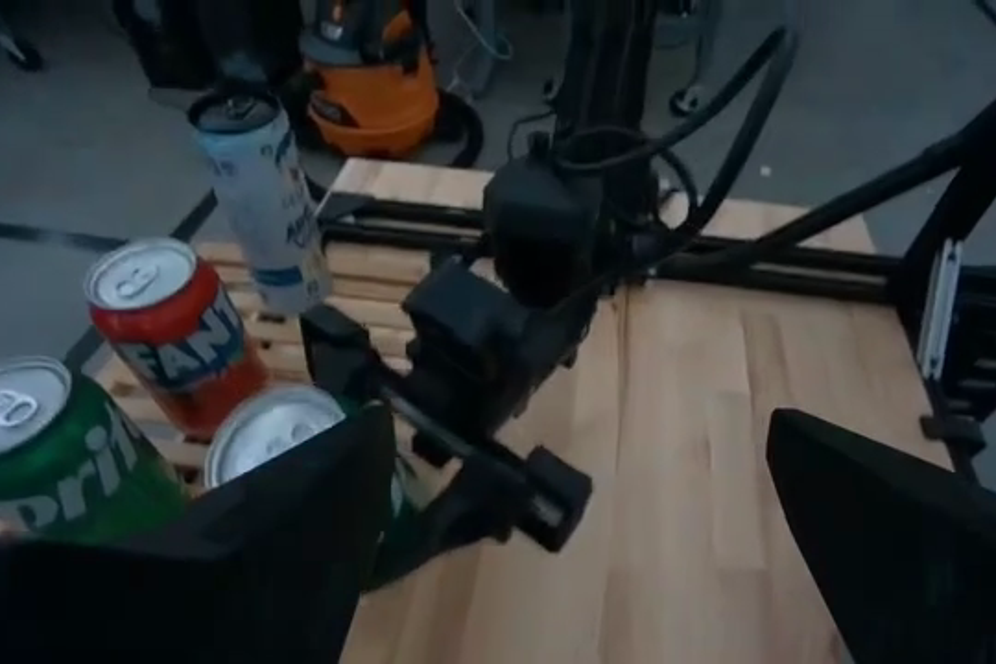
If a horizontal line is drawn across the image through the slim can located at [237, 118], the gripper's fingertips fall below it.
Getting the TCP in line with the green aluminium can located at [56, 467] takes 22.1 centimetres left and 8.4 centimetres down.
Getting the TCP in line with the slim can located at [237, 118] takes 19.8 centimetres left and 5.8 centimetres up.
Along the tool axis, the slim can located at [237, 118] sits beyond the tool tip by 28.9 centimetres.
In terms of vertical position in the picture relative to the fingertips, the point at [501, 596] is further down.
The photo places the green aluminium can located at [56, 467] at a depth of 25.6 centimetres.
